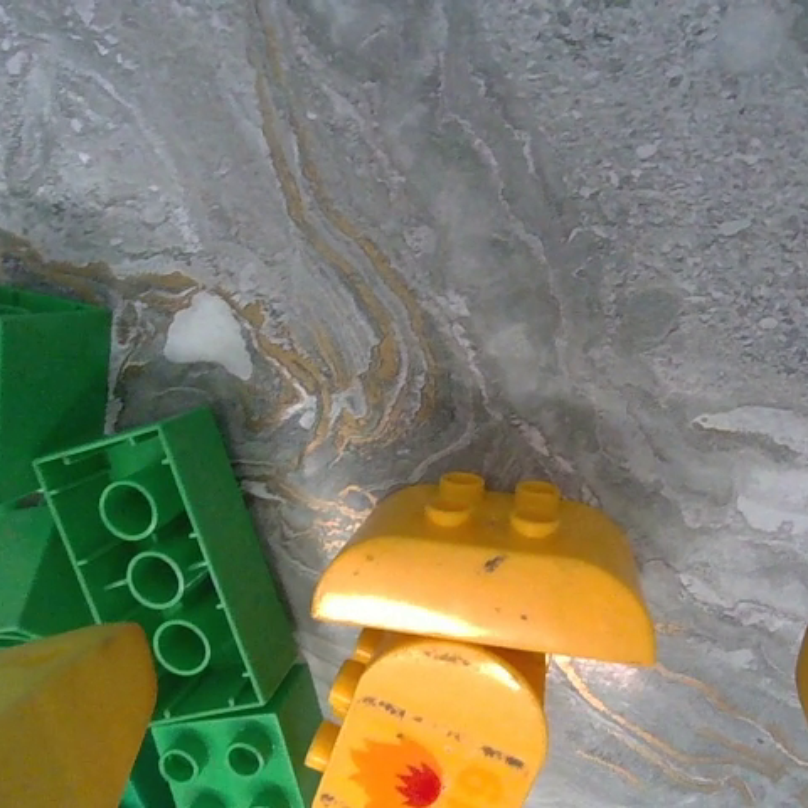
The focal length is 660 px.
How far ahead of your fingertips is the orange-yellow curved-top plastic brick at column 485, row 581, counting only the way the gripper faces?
0.021 m
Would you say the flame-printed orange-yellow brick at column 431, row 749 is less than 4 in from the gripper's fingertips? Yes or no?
yes
